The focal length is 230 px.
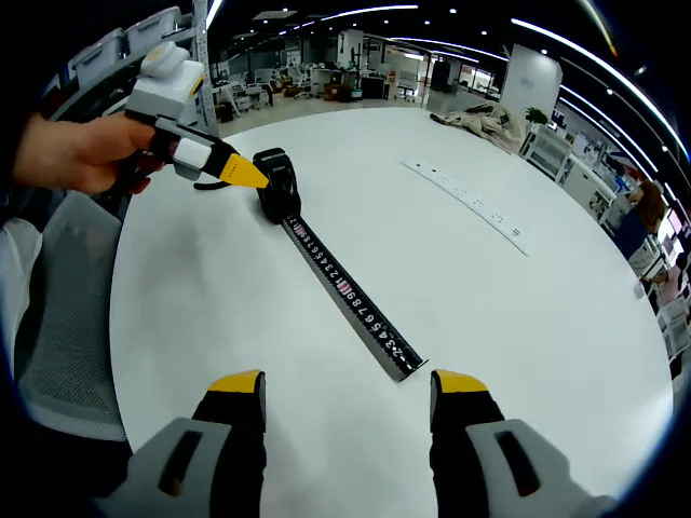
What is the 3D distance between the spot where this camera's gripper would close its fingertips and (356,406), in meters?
0.067

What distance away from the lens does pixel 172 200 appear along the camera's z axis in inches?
13.13

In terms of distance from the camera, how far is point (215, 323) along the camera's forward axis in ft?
0.654

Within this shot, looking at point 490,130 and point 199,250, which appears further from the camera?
point 490,130

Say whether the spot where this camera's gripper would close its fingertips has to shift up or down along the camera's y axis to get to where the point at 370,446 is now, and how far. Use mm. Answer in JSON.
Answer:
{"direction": "down", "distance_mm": 84}

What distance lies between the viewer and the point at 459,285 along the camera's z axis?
0.805ft

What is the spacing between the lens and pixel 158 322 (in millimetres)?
190

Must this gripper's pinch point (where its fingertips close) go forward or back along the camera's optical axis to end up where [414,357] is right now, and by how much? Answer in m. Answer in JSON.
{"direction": "forward", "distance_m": 0.050}

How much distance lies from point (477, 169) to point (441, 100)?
18.870 feet

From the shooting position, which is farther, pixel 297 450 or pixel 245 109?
pixel 245 109

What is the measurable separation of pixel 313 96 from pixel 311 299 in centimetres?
549.9

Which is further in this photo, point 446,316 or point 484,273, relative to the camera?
point 484,273

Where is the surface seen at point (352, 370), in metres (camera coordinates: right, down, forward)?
(0.002, 0.090, 0.184)

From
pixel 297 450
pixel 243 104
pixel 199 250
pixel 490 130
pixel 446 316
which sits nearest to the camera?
pixel 297 450

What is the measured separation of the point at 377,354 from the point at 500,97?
6.138 meters

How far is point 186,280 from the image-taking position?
228 mm

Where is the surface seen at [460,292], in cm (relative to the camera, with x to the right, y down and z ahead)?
(12.7, 3.1, 23.9)

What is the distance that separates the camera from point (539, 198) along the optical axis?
0.429 metres

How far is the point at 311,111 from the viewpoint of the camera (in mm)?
3149

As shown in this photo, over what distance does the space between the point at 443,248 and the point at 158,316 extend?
366 millimetres

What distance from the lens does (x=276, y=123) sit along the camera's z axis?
59.1cm

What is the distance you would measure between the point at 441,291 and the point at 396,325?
0.224ft

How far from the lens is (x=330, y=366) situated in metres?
0.185

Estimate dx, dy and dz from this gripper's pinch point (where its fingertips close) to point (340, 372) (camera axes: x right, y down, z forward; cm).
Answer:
(-1.2, 3.0, 5.6)

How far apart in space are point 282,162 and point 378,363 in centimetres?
24.5

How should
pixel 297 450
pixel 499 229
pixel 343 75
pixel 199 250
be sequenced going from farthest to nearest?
pixel 343 75
pixel 499 229
pixel 199 250
pixel 297 450

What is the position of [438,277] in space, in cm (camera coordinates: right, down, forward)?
(10.3, 1.3, 25.1)
